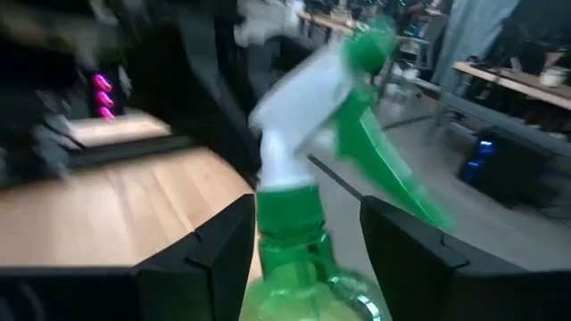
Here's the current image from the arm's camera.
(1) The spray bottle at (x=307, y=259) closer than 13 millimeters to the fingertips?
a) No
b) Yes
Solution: a) No
